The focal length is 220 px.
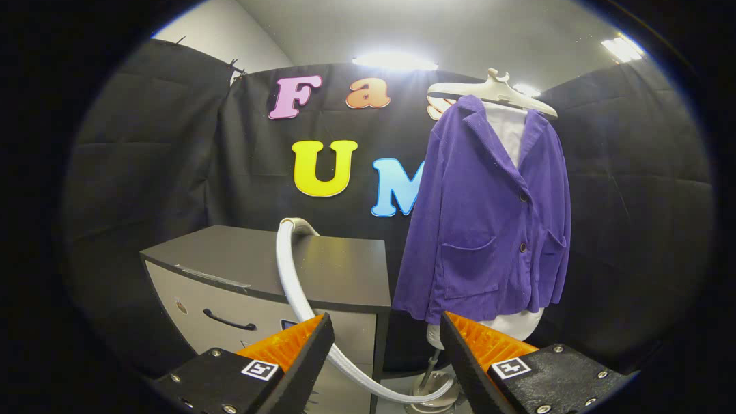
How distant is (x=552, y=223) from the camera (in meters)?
0.393

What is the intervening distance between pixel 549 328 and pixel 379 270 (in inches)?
39.85

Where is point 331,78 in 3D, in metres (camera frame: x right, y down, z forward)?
(-0.215, -0.814, 1.037)

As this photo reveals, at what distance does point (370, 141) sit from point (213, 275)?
3.078 ft

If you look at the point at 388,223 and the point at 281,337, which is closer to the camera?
the point at 281,337

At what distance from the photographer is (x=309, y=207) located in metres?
1.023

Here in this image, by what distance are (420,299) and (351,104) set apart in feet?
3.427

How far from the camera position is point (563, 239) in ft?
1.227

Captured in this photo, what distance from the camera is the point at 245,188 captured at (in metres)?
0.986

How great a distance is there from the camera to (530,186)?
0.402 metres

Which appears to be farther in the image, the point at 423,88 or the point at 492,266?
the point at 423,88

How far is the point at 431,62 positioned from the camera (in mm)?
2335

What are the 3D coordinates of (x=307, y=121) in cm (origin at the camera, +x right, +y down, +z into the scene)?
(-30.9, -49.7, 102.9)

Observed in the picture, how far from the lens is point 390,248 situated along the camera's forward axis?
103.7 centimetres

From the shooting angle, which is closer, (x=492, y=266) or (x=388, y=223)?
(x=492, y=266)

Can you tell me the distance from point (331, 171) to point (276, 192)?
0.949 feet

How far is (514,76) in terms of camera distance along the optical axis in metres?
2.130

